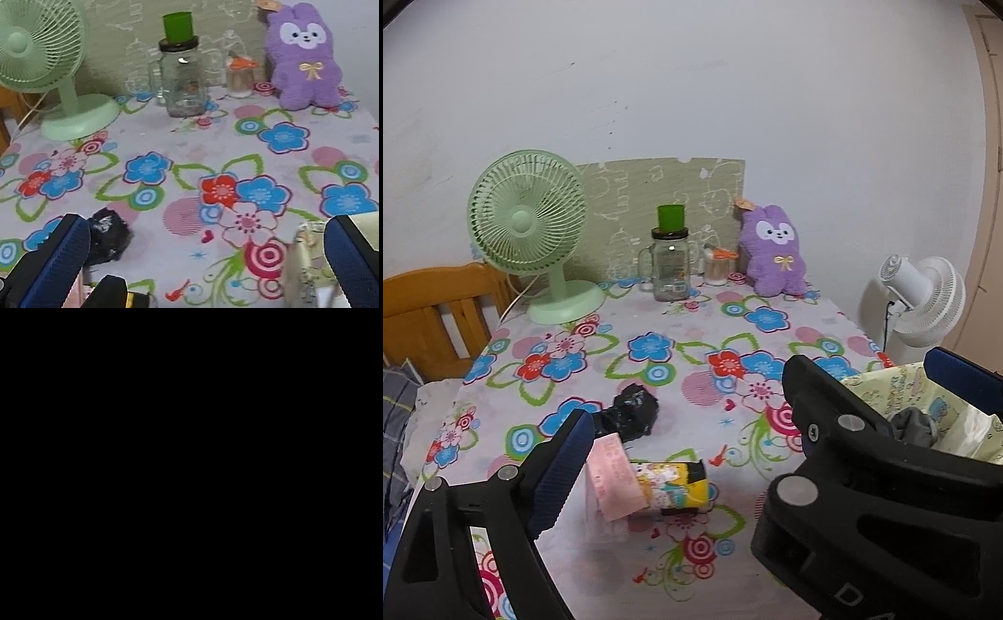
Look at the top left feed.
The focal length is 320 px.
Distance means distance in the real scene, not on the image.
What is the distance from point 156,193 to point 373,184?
0.946 ft

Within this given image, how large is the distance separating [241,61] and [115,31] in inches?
11.08

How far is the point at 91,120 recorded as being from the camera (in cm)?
59.8

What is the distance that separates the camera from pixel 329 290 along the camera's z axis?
0.256m

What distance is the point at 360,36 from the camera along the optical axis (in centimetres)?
62.0

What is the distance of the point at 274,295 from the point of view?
0.918ft

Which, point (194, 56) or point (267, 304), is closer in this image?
point (267, 304)

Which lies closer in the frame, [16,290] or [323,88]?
[16,290]

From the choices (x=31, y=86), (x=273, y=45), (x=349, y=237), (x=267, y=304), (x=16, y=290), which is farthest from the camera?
(x=273, y=45)

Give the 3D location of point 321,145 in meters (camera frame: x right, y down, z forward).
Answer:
(0.199, -0.010, 0.464)

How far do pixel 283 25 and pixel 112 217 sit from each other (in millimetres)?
460

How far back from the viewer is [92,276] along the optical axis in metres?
0.324

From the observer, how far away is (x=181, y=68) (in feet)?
1.785

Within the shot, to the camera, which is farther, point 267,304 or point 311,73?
point 311,73

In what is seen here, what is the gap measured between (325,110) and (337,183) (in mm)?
208

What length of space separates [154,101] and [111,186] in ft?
0.886

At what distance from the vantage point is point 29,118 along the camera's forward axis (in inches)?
28.21

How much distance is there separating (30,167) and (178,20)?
35.8 cm

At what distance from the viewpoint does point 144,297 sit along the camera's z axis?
274 mm

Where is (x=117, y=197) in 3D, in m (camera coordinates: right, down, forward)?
(-0.097, 0.060, 0.430)

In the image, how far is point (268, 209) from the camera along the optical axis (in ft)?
1.234

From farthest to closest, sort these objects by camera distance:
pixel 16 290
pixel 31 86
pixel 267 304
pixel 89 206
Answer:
pixel 31 86 → pixel 89 206 → pixel 267 304 → pixel 16 290

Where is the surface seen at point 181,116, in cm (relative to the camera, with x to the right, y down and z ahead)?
(-1.5, -6.9, 59.4)
